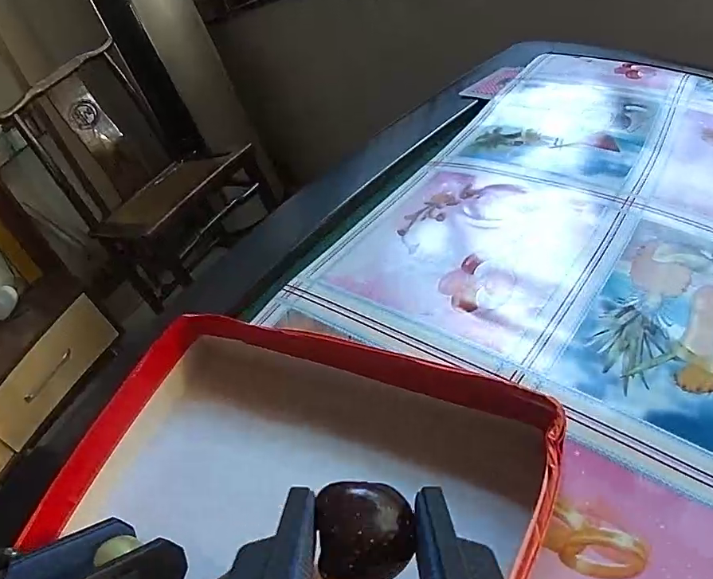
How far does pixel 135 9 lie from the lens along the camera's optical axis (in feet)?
4.327

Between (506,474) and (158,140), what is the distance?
165.4cm

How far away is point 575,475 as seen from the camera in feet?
0.495

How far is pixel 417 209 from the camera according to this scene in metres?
0.305

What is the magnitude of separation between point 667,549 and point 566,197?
205 mm

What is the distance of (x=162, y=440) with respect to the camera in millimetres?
222

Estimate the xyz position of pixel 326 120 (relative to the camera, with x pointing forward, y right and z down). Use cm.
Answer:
(164.9, -10.5, -59.6)

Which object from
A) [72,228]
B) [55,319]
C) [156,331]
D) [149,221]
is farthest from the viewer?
[72,228]

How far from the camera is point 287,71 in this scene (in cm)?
160.5

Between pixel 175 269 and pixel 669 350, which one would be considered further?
pixel 175 269

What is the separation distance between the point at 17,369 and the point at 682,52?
198.6 centimetres

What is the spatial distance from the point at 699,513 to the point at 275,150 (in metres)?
1.958

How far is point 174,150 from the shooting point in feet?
5.170

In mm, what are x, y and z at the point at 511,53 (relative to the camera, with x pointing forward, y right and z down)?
(492, 170, -274)

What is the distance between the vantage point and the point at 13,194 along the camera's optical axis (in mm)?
1439

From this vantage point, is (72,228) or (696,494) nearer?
(696,494)

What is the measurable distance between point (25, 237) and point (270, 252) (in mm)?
1691

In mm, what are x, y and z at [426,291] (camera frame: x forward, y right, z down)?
(246, 35, 1)

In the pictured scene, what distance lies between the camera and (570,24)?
0.943 m

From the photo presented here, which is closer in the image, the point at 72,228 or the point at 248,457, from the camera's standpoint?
the point at 248,457

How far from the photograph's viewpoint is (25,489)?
232mm

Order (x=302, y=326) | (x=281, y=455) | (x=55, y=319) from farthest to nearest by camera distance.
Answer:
(x=55, y=319)
(x=302, y=326)
(x=281, y=455)

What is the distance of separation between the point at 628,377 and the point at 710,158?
0.198 metres
